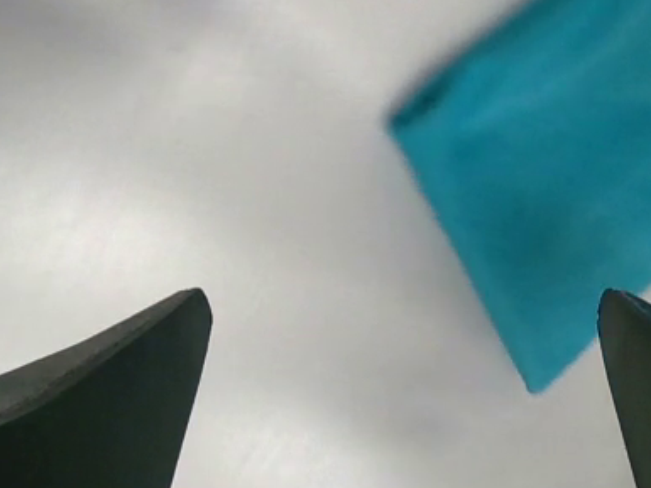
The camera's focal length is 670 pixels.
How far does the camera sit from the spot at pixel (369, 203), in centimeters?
27.0 centimeters

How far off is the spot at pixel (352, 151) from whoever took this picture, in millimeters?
253 millimeters

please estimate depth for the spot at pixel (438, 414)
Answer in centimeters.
36.7 centimeters

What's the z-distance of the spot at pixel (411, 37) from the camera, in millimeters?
241 millimeters

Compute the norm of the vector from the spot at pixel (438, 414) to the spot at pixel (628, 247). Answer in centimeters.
14.1 centimeters

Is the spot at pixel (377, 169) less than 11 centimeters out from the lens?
no

